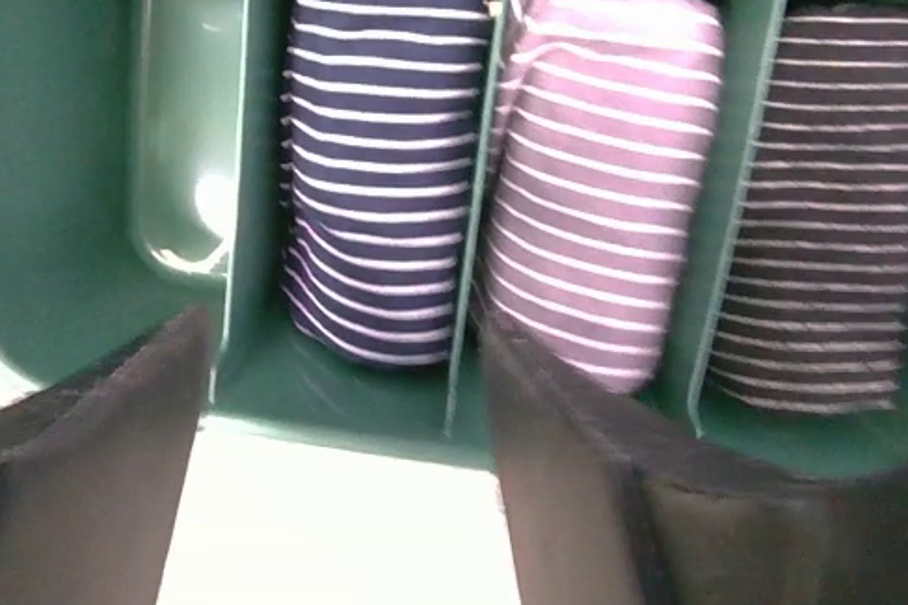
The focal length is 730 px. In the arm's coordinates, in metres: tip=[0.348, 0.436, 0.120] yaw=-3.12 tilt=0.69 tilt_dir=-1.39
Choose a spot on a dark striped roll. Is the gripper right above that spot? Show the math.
Dark striped roll: pixel (847, 151)
Where the gripper would land: (370, 274)
Offset right in the picture ≈ 0.114 m
Offset up in the picture ≈ 0.034 m
Picture right, in the arm's axes = (cos(yaw), sin(yaw)) = (cos(-3.12), sin(-3.12)) = (-1.000, -0.022)
Picture up, in the arm's axes = (-sin(yaw), cos(yaw)) = (0.022, -1.000)
Move = offset right * picture right + offset up * picture up = 0.114 * (-1.000, -0.022) + 0.034 * (0.022, -1.000) = (-0.113, -0.037) m
Target = tip + move = (0.348, 0.436) + (-0.113, -0.037) = (0.235, 0.399) m
Distance to move = sqrt((-0.113)^2 + (-0.037)^2) = 0.119 m
Lined up (within 0.02 m)? 0.119 >= 0.02, so no
